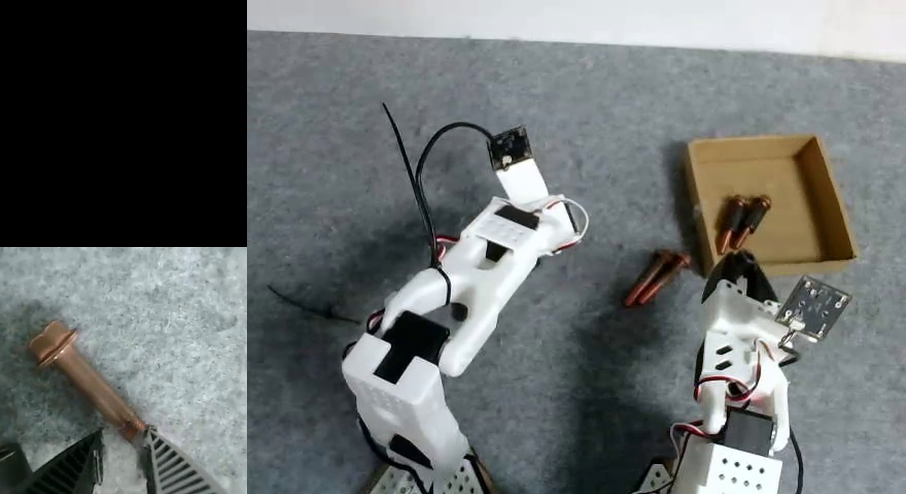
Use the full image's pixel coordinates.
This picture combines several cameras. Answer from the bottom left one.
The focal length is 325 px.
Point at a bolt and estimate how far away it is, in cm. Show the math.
Position in the image: (87, 384)
Edge pixels: (44, 329), (124, 437)
Size in the image = sqrt((124 - 44)**2 + (437 - 329)**2) = 134 px
Real size ~ 5.5 cm
Distance = focal length * real size / size in the image = 325 * 5.5 / 134 = 13.3 cm
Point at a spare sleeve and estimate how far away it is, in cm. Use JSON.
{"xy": [1, 471], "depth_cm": 11.9}
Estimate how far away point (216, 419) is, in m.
0.153
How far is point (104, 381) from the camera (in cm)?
13.3
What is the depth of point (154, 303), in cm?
14.3
